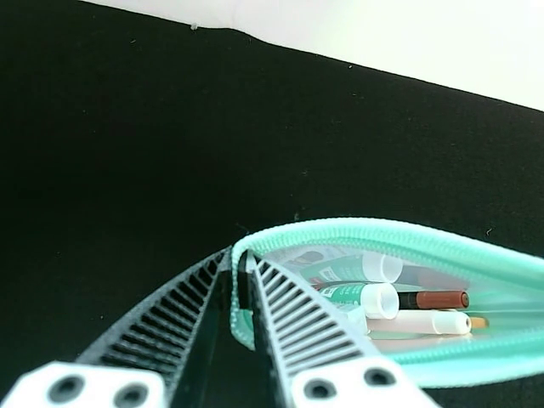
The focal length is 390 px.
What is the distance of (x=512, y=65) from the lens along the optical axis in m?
0.294

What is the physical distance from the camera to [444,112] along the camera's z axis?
0.930 ft

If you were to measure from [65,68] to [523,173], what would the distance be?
1.082 ft

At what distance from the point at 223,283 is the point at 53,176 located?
17.2 cm

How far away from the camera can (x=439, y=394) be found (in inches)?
10.11

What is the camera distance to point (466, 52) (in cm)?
29.1

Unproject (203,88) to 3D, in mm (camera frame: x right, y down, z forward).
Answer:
(-41, -76, 268)

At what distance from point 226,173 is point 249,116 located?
0.043m

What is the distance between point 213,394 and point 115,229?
119 mm

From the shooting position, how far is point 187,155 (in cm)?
26.0

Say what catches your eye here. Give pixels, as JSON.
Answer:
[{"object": "stationery", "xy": [401, 314]}]

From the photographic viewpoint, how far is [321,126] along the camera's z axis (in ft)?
0.895

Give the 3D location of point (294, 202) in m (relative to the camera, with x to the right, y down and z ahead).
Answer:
(0.022, 0.003, 0.263)

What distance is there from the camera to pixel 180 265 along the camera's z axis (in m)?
0.250

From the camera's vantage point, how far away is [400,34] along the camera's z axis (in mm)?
288
